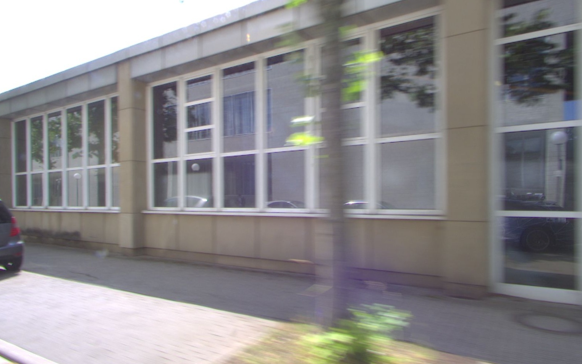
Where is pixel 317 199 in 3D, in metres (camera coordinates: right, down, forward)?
(0.49, 0.32, 6.87)

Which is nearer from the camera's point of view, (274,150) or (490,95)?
(490,95)

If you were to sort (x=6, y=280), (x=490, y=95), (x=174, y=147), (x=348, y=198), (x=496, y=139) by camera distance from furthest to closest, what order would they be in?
(x=174, y=147), (x=6, y=280), (x=496, y=139), (x=490, y=95), (x=348, y=198)

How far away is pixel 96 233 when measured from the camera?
34.6 feet

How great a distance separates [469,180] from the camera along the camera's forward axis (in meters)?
5.12

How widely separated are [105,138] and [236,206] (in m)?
5.12

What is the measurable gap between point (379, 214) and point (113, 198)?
302 inches

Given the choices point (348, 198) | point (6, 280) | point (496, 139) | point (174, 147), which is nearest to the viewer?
point (348, 198)

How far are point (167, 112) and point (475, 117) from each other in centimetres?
842

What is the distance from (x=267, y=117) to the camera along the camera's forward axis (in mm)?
7631

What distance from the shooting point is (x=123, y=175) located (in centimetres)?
933

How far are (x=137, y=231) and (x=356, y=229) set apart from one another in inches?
299

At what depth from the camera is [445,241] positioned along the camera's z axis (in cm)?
558

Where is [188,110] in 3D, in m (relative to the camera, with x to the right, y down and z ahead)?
(-2.40, -1.61, 8.83)

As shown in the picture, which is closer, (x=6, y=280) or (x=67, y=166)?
(x=6, y=280)

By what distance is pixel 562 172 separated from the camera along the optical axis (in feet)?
16.3

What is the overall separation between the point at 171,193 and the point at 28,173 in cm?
673

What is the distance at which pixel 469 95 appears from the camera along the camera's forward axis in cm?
518

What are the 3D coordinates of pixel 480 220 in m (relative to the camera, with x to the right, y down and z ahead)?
(2.55, 0.49, 5.01)

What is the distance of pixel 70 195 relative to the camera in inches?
462

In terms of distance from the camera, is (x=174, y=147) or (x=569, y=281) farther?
(x=174, y=147)

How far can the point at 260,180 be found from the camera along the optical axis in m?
7.57

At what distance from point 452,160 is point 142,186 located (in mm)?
7234
